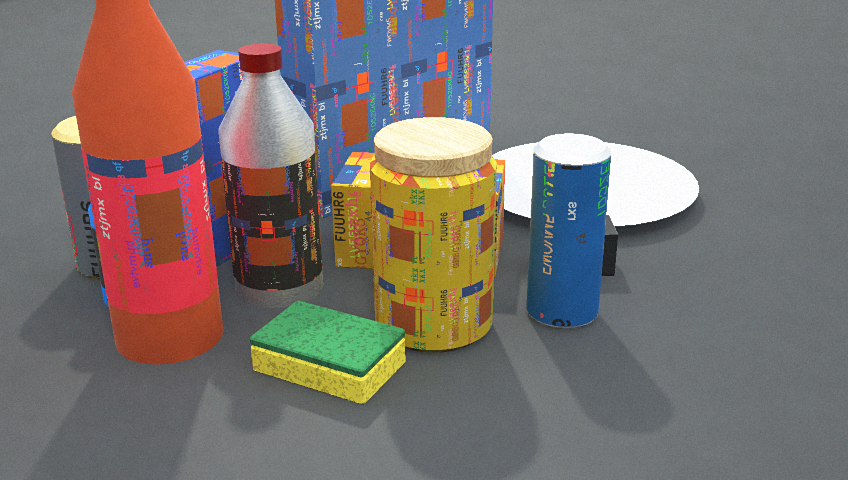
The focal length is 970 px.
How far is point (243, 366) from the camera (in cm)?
66.4
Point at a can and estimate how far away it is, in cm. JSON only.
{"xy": [567, 229], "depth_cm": 66.5}
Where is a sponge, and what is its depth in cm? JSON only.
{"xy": [329, 351], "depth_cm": 63.0}
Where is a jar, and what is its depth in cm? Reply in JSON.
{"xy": [434, 231], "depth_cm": 63.0}
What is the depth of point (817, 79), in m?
1.256
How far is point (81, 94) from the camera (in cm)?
59.4
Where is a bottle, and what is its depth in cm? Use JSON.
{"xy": [270, 186], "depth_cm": 69.2}
